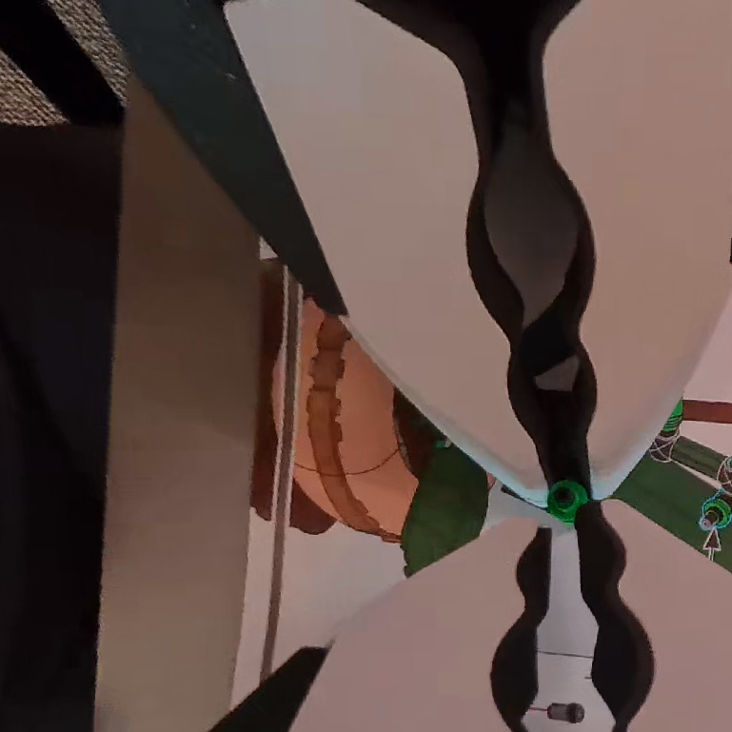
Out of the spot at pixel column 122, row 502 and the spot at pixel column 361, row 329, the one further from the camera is the spot at pixel column 122, row 502.
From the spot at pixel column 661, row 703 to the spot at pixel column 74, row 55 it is 507 mm.
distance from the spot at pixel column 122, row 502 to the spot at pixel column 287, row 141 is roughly 98 mm
